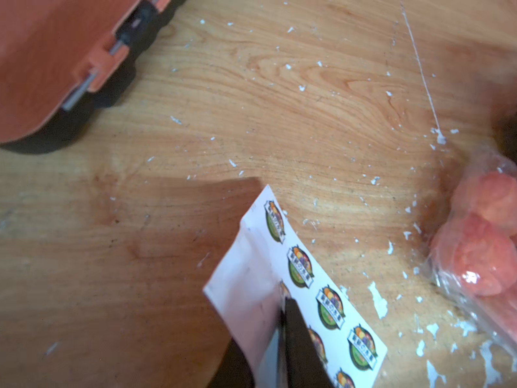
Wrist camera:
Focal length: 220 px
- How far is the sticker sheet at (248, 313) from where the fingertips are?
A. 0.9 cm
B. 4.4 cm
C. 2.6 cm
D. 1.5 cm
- C.
